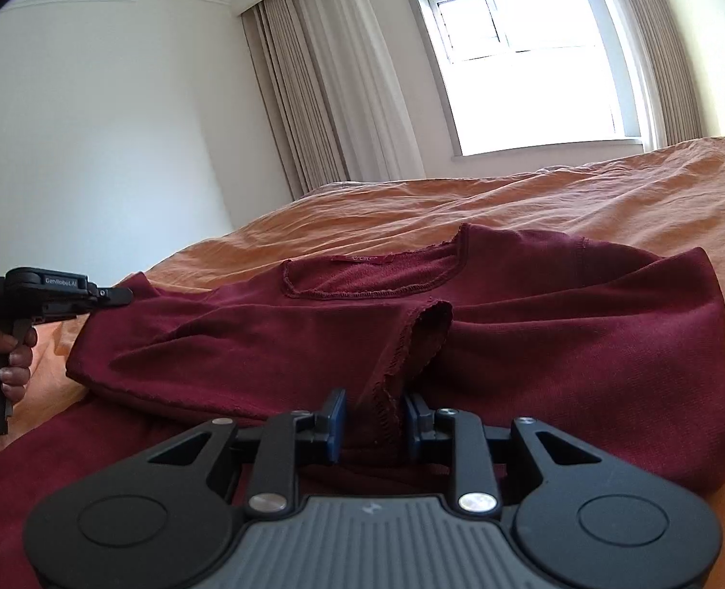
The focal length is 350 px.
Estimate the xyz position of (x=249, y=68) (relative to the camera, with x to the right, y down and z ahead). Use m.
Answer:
(-0.966, -1.923, 2.481)

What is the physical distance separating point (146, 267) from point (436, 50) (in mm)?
2427

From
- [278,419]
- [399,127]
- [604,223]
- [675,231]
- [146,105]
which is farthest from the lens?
[399,127]

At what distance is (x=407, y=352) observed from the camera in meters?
0.133

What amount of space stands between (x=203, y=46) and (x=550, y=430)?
3007 mm

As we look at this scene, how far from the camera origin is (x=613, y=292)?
0.152 m

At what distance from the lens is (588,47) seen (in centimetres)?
201.7

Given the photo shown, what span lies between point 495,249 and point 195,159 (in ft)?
7.613

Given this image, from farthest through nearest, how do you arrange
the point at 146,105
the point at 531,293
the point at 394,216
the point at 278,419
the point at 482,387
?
the point at 146,105, the point at 394,216, the point at 531,293, the point at 482,387, the point at 278,419

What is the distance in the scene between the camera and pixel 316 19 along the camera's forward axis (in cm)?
222.2

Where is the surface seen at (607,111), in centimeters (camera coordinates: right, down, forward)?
(201.8, -156.4, 217.0)

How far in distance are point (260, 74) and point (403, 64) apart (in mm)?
1211

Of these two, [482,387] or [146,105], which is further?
[146,105]

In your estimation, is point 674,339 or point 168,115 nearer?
point 674,339

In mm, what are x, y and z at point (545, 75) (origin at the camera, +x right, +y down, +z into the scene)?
(1484, -1844, 2266)

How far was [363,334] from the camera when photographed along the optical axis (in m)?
0.168

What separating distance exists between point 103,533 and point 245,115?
9.758 feet

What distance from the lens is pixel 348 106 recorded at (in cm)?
248.9

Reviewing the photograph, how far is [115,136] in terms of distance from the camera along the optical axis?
1501 mm

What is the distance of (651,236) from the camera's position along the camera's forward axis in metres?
0.227

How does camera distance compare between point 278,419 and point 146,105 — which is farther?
point 146,105

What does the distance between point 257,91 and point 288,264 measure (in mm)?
2940

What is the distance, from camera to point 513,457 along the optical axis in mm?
77
